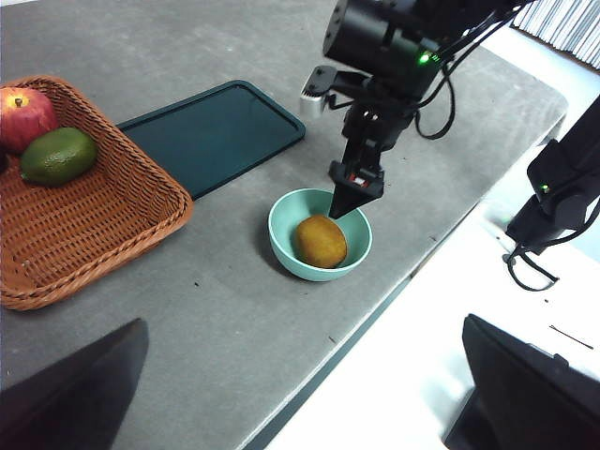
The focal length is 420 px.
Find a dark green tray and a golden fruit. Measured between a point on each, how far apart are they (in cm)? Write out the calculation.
Dark green tray: at (211, 131), depth ≈ 62.2 cm
Golden fruit: at (322, 242), depth ≈ 48.1 cm
Gap across the image ≈ 22.1 cm
Depth gap = 62.2 − 48.1 = 14.1 cm
Total distance = √(gap across the image² + depth gap²) = √(22.1² + 14.1²) = 26.2 cm
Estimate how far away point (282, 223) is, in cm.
51.0
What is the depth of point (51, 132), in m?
0.474
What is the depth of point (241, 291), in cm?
47.1
